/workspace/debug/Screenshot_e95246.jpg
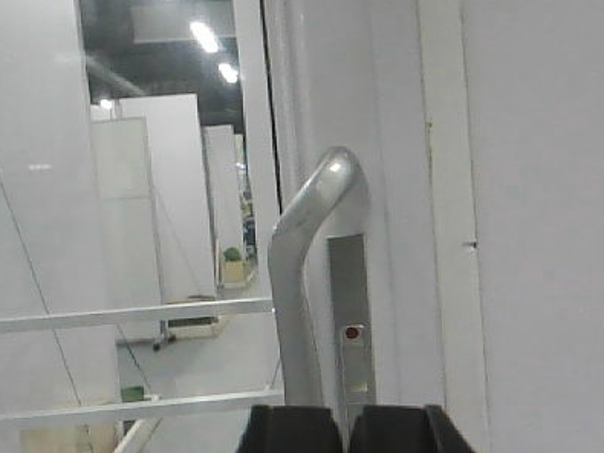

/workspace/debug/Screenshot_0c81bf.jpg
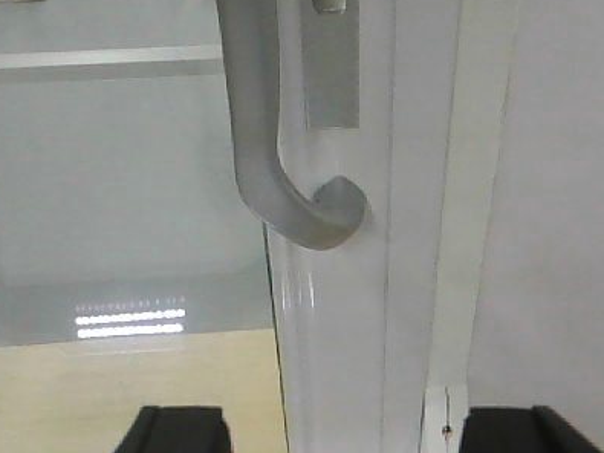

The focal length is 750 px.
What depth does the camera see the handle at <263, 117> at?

Depth: 34.7 cm.

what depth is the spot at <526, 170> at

Somewhere near 43.6 cm.

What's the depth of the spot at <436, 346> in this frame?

52.8 cm from the camera.

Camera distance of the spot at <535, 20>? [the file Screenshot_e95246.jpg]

Roughly 50.7 cm from the viewpoint.

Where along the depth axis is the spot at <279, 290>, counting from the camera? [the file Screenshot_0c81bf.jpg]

48.8 cm.

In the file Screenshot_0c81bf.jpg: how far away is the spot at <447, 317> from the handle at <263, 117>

I'd say 22.9 cm.

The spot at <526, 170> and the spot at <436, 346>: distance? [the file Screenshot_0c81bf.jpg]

Estimated: 15.4 cm.

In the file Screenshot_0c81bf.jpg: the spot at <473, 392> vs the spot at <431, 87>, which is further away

The spot at <473, 392>, I'd say.

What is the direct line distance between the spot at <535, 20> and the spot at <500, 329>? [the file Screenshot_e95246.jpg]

Best guess: 21.2 cm.

